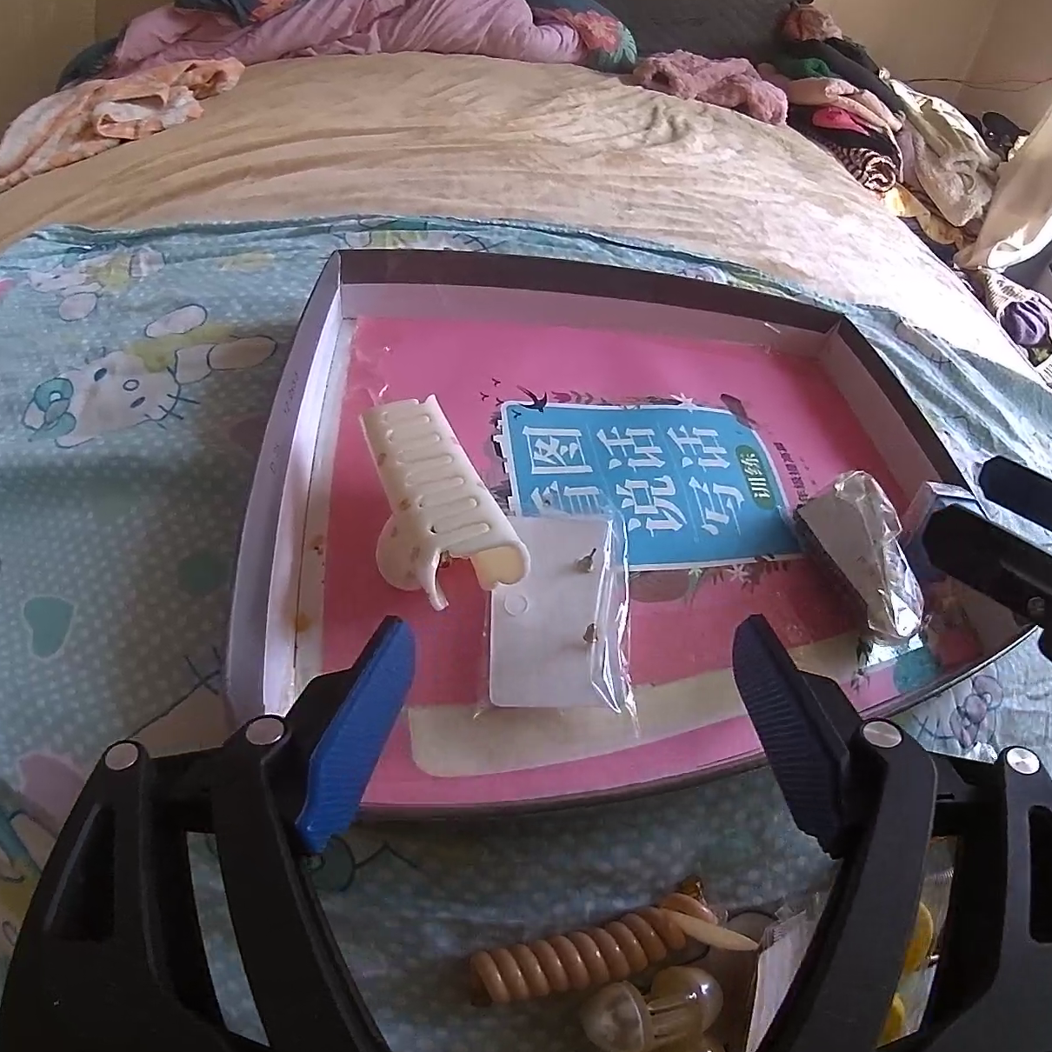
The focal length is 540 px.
[INFO] distance the shallow grey box at (285, 460) to the earring card at (555, 617): 99mm
[INFO] the earring card measured width: 41mm
